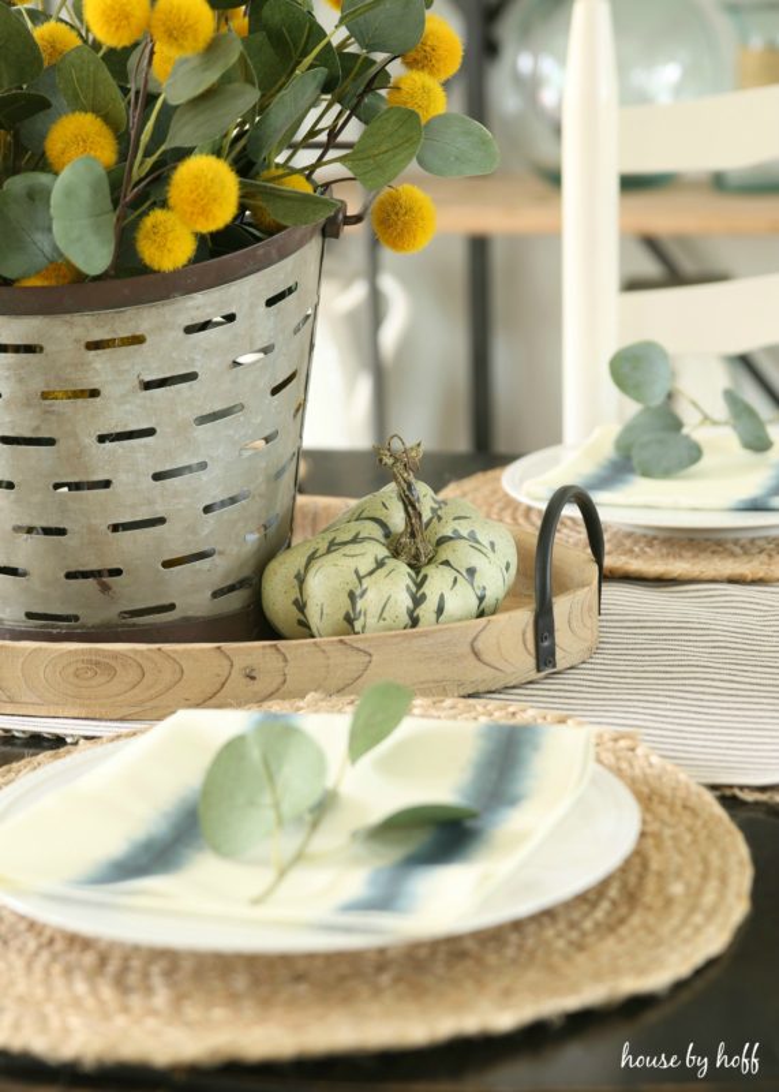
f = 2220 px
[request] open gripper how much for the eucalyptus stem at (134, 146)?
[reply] 0.005 meters
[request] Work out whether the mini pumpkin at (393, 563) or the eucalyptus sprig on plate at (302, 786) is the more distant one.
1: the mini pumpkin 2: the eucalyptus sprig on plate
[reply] 1
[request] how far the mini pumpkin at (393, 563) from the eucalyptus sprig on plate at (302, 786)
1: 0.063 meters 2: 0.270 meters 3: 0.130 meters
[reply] 2
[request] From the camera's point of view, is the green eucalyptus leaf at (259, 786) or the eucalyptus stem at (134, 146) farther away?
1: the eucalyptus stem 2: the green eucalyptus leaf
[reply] 1
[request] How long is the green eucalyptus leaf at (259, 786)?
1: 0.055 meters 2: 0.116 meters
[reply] 1
